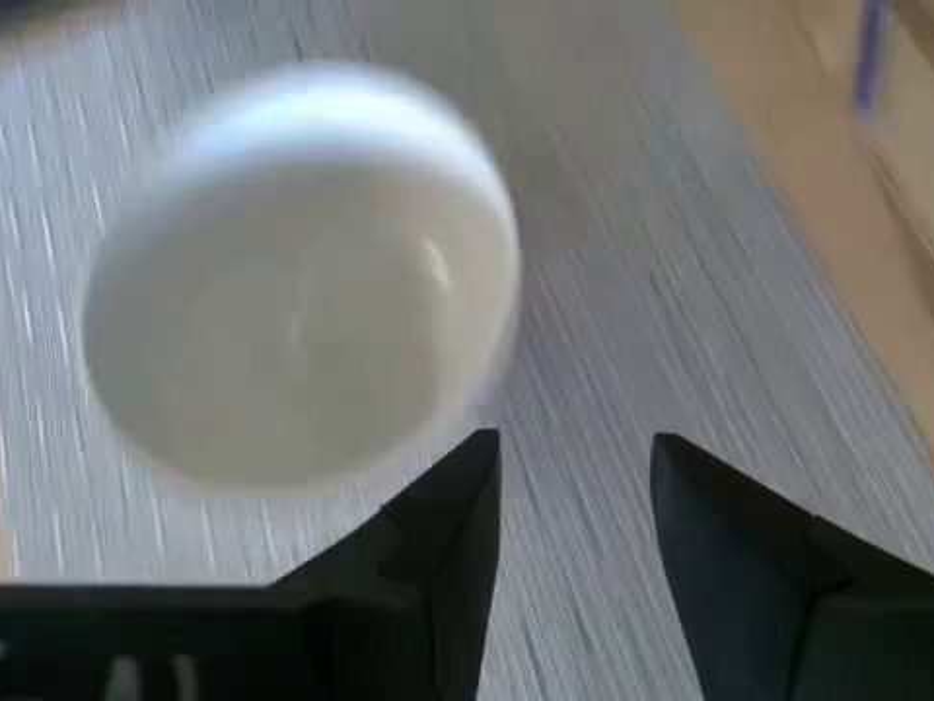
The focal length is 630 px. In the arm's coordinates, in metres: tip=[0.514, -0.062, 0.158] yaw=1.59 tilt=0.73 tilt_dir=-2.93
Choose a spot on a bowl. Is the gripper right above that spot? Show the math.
Bowl: pixel (300, 273)
Where the gripper would land: (622, 539)
Offset right in the image ≈ -0.138 m
Offset up in the image ≈ 0.118 m
Image right, in the arm's axes = (cos(yaw), sin(yaw)) = (cos(1.59), sin(1.59)) = (-0.019, 1.000)
Image up, in the arm's axes = (-sin(yaw), cos(yaw)) = (-1.000, -0.019)
Move = offset right × image right + offset up × image up = -0.138 × (-0.019, 1.000) + 0.118 × (-1.000, -0.019) = (-0.115, -0.140) m
Goal = tip + move = (0.514, -0.062) + (-0.115, -0.140) = (0.399, -0.202) m
Length of the move = √((-0.115)² + (-0.140)²) = 0.181 m
Lined up (within 0.02 m)? 0.181 ≥ 0.02, so no
